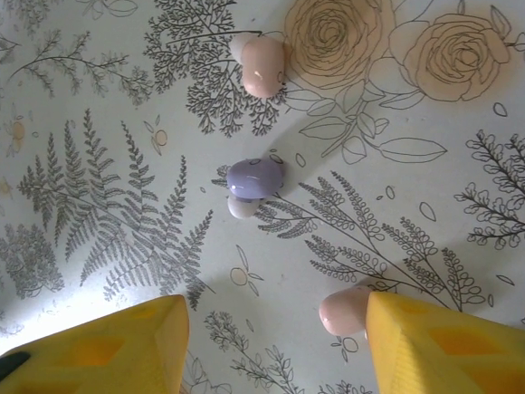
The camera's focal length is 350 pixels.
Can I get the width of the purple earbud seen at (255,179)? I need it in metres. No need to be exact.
~0.02 m

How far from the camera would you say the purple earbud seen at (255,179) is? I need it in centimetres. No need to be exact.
~13 cm

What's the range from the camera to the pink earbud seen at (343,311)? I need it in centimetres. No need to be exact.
~12 cm

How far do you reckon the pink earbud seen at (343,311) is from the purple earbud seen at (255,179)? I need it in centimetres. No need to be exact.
~5 cm

